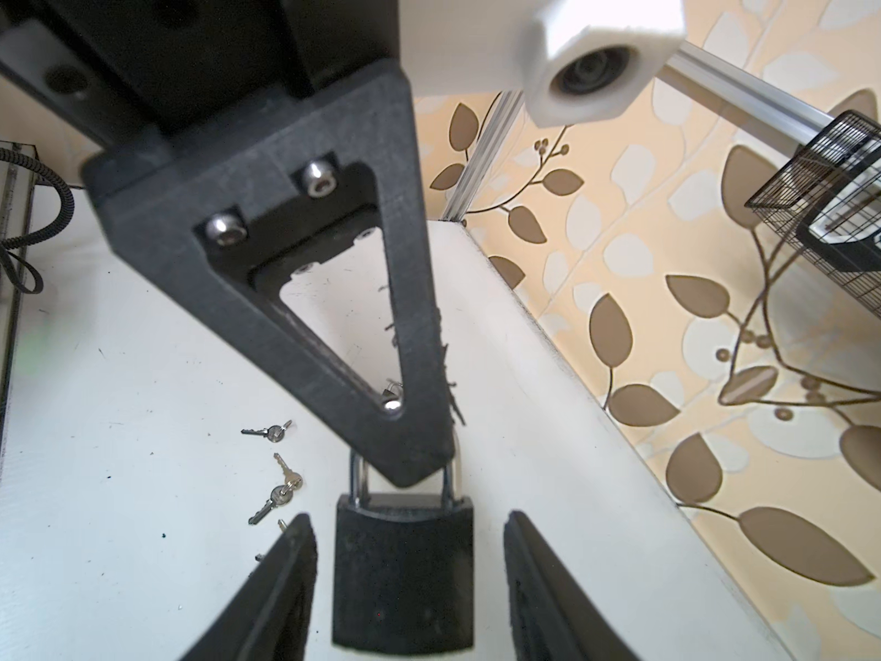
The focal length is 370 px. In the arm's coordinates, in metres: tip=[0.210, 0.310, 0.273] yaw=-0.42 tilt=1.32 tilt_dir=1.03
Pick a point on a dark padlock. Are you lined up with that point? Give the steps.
Dark padlock: pixel (404, 535)
Going straight down, the gripper lands at: (407, 533)
Gap right in the picture: about -0.007 m
Gap up in the picture: about -0.006 m
Picture right, in the arm's axes = (cos(yaw), sin(yaw)) = (cos(-0.42), sin(-0.42)) = (0.913, -0.408)
Picture up, in the arm's axes = (-sin(yaw), cos(yaw)) = (0.408, 0.913)
Move = gap right * picture right + gap up * picture up = -0.007 * (0.913, -0.408) + (-0.006) * (0.408, 0.913) = (-0.009, -0.003) m
Goal = tip + move = (0.210, 0.310) + (-0.009, -0.003) = (0.201, 0.307) m
Distance to move = sqrt((-0.009)^2 + (-0.003)^2) = 0.009 m
Lined up (within 0.02 m)? 0.009 < 0.02, so yes
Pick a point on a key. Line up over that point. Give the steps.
Key: pixel (283, 492)
Going straight down, the gripper lands at: (407, 533)
Gap right in the picture: about -0.008 m
Gap up in the picture: about 0.115 m
Picture right, in the arm's axes = (cos(yaw), sin(yaw)) = (cos(-0.42), sin(-0.42)) = (0.913, -0.408)
Picture up, in the arm's axes = (-sin(yaw), cos(yaw)) = (0.408, 0.913)
Move = gap right * picture right + gap up * picture up = -0.008 * (0.913, -0.408) + 0.115 * (0.408, 0.913) = (0.040, 0.108) m
Goal = tip + move = (0.210, 0.310) + (0.040, 0.108) = (0.250, 0.418) m
Distance to move = sqrt(0.040^2 + 0.108^2) = 0.115 m
Lined up already (within 0.02 m)? 0.115 >= 0.02, so no
